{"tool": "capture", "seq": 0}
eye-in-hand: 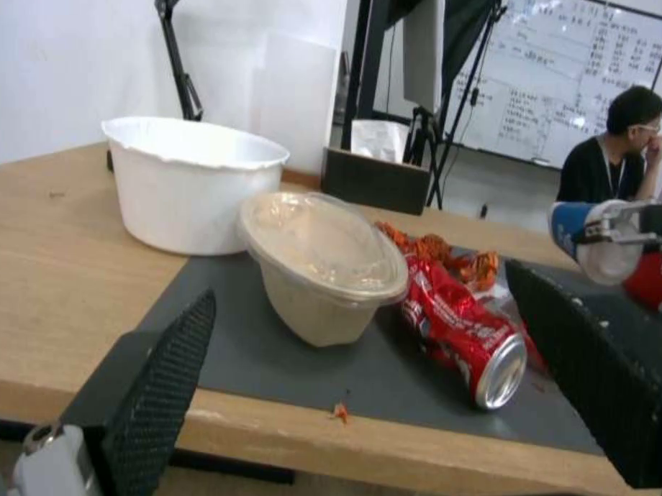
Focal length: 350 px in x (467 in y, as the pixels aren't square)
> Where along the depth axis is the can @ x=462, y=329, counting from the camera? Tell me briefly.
Around 0.298 metres.
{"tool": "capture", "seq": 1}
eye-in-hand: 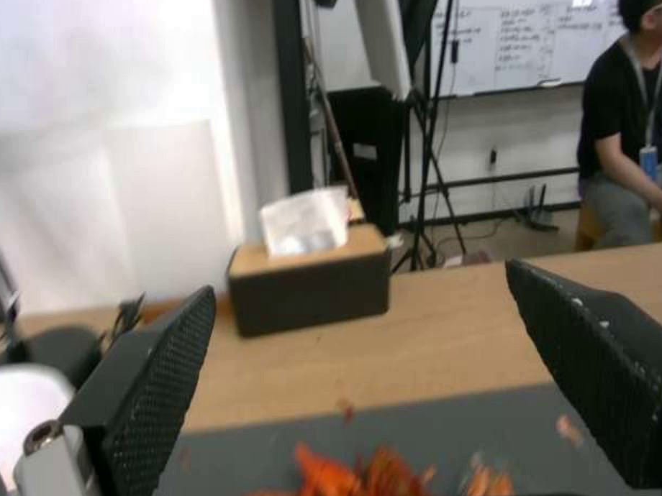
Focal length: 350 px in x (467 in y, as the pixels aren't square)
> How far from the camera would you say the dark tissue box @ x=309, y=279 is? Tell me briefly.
Roughly 0.483 metres.
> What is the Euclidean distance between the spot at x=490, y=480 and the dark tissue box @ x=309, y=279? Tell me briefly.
Roughly 0.283 metres.
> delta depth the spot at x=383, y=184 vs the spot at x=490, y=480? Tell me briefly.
Looks like 2.192 metres.
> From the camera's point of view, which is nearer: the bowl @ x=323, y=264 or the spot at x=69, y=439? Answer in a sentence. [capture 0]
The spot at x=69, y=439 is closer.
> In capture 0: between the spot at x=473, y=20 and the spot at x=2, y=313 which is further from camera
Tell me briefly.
The spot at x=473, y=20, I'd say.
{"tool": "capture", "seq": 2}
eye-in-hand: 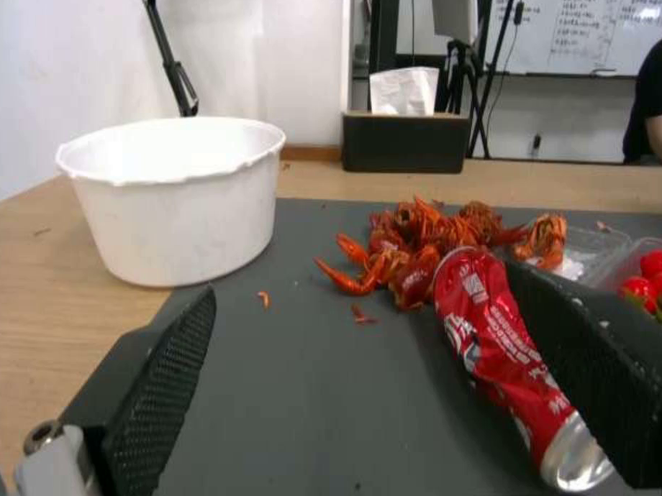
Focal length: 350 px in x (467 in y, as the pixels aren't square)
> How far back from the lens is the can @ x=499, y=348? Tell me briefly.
Around 0.212 metres.
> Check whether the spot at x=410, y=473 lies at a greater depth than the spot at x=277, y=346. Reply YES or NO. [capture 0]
NO.
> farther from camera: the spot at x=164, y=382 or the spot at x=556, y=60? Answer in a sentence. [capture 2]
The spot at x=556, y=60 is farther.
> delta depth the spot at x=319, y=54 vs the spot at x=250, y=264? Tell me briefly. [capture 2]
Roughly 0.277 metres.
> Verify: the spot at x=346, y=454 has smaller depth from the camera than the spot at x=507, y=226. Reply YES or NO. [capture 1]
YES.
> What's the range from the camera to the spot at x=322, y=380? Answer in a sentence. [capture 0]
I'd estimate 0.281 metres.
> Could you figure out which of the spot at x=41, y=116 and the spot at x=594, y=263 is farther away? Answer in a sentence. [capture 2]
The spot at x=41, y=116 sits farther back.
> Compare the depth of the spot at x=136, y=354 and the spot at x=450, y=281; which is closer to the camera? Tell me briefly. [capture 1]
The spot at x=136, y=354.
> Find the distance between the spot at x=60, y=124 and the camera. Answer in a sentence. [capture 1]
The depth is 0.512 metres.
